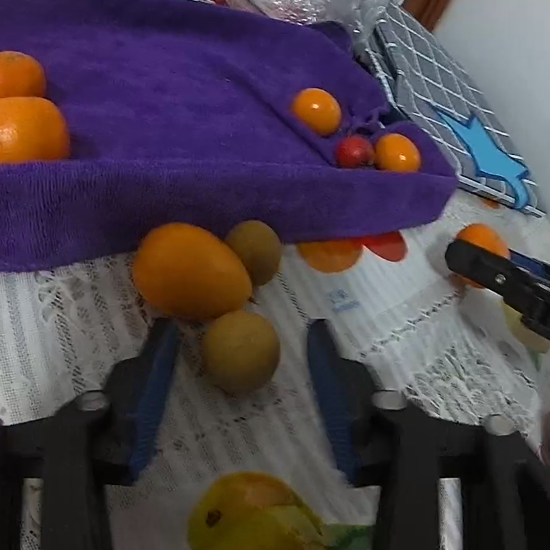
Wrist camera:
The photo shows the little red fruit at x=354, y=151, relative to the small brownish-green fruit at x=241, y=350, on the right.
The horizontal direction the little red fruit at x=354, y=151 must move in the image to reach the oval orange fruit at x=190, y=270 is left.
the oval orange fruit at x=190, y=270 is the destination; in depth from the camera, the small orange fruit at x=316, y=109 goes closer
The oval orange fruit at x=190, y=270, when compared with the small orange fruit at x=316, y=109 in the photo, sits on the left.
